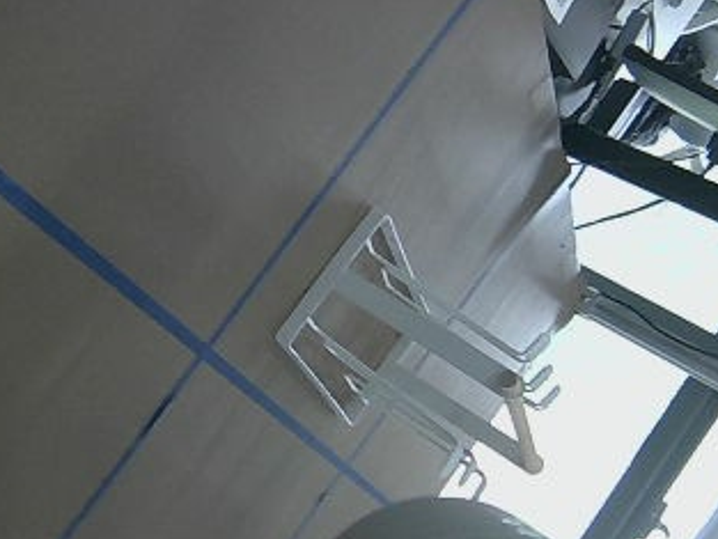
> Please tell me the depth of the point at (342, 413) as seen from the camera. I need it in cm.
99.0 centimetres.
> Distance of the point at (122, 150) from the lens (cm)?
55.6 centimetres.
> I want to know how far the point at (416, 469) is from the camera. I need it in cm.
129.5 centimetres.
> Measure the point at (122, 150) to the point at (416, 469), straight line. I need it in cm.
82.2 centimetres.
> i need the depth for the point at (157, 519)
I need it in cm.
80.3 centimetres.
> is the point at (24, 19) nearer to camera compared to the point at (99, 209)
Yes.
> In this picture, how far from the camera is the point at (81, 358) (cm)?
61.9 centimetres.
